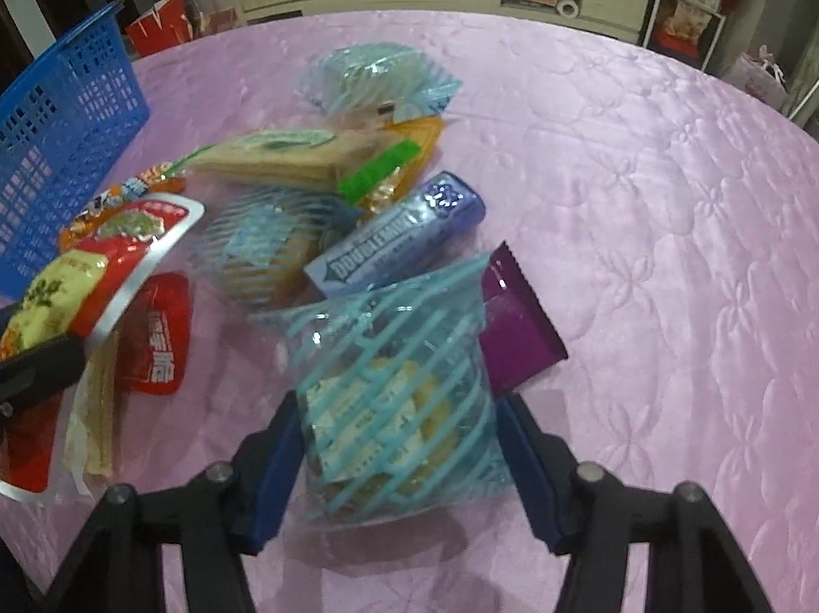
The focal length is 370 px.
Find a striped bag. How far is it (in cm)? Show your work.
Position in the image: (396, 389)
Opposite edges: (300, 412), (488, 378)
Size in pixels = sqrt((488 - 300)^2 + (412 - 378)^2) = 191 px
Physical size ≈ 5.5 cm
Distance from the camera = focal length * physical size / size in pixels = 370 * 5.5 / 191 = 10.7 cm
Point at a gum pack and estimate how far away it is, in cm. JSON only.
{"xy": [396, 244], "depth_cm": 14.2}
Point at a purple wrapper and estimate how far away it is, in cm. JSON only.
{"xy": [517, 335], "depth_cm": 13.1}
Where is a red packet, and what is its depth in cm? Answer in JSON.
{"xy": [163, 341], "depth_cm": 14.9}
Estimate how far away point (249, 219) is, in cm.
14.9
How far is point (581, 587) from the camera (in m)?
0.043
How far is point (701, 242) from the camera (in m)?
0.152
